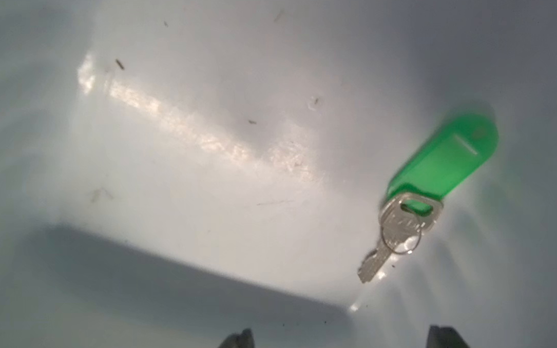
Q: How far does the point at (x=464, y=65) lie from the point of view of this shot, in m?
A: 0.105
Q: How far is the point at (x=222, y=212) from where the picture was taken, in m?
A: 0.135
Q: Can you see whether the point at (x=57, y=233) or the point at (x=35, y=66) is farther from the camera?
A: point at (x=57, y=233)
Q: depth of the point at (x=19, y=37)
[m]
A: 0.104
